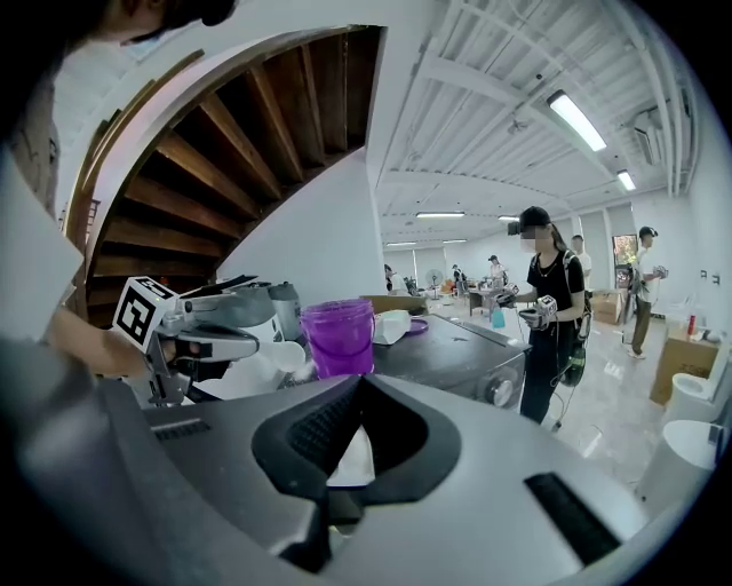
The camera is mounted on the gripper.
Now determine: pixel (335, 324) or pixel (219, 222), which is farther from the camera? pixel (219, 222)
Checking: how far is pixel (291, 305) from my camera right now? around 4.0 feet
How far does pixel (380, 284) sit from pixel (287, 246)? around 3.3 feet
Which one's nearer, pixel (496, 348) or pixel (349, 135)? pixel (496, 348)
How long would a straight line from pixel (496, 348) to pixel (335, 324) be? around 1.4 feet
How far does pixel (349, 135) sit from pixel (219, 222)? around 5.0 feet
What distance separates pixel (380, 284) from the camera? around 5.9 feet
how far away is pixel (287, 246) from the camera in this shot around 5.1 feet
